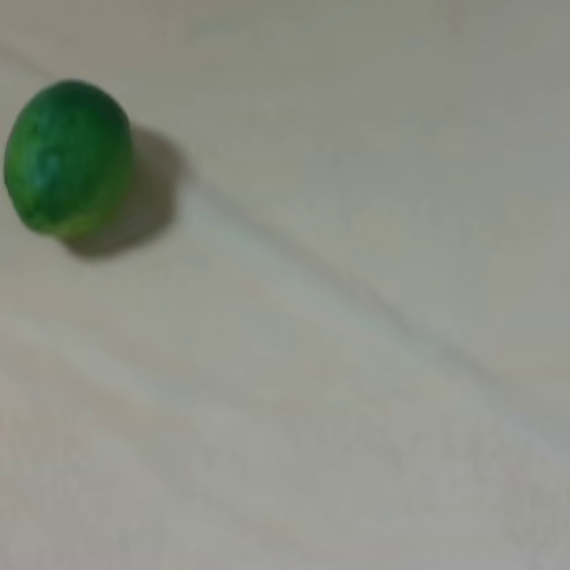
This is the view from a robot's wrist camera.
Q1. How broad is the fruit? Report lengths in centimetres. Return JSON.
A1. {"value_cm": 6.1}

